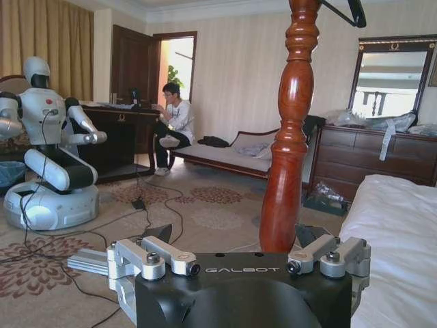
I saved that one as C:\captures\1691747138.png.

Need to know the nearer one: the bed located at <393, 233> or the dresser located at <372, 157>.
the bed

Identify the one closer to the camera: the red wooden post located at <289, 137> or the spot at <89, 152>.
the red wooden post located at <289, 137>

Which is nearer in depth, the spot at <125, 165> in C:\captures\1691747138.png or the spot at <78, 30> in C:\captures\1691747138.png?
the spot at <125, 165> in C:\captures\1691747138.png

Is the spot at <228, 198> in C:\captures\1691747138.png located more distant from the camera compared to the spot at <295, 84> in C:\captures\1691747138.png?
yep

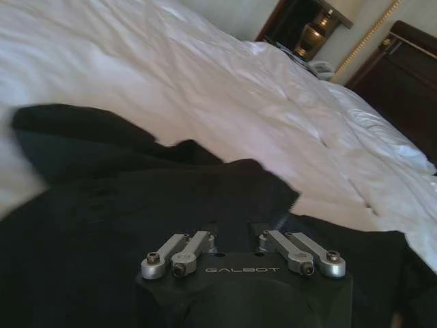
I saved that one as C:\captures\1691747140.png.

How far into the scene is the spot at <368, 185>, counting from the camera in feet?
~2.5 ft

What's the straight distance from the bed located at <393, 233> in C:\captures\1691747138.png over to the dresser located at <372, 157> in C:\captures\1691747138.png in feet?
~7.9 ft

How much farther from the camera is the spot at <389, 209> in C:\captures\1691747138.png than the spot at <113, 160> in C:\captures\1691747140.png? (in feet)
2.1 ft

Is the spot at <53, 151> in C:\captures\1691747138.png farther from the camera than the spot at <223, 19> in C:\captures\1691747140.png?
nope

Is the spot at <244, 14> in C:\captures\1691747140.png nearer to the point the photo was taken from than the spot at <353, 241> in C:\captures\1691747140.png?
nope

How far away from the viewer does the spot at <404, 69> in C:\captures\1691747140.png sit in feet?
~5.9 ft

